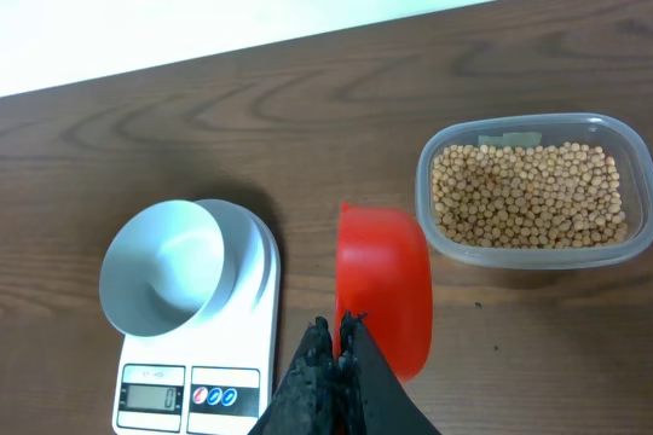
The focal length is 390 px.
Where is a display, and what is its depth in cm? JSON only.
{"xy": [148, 396], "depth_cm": 35.5}
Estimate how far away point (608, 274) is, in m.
0.314
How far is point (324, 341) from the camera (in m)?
0.084
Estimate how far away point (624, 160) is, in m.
0.287
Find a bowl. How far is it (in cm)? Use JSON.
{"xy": [590, 128], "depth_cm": 29.8}
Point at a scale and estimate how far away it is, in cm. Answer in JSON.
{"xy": [196, 370], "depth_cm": 35.0}
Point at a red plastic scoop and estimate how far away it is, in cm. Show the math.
Position in the image: (383, 271)
Endpoints: (336, 291), (431, 294)
Size in pixels = √((431 - 336)² + (294 - 291)²) = 95 px
Physical size ≈ 2.8 cm
Depth = focal length × physical size / size in pixels = 390 × 2.8 / 95 = 11.5 cm
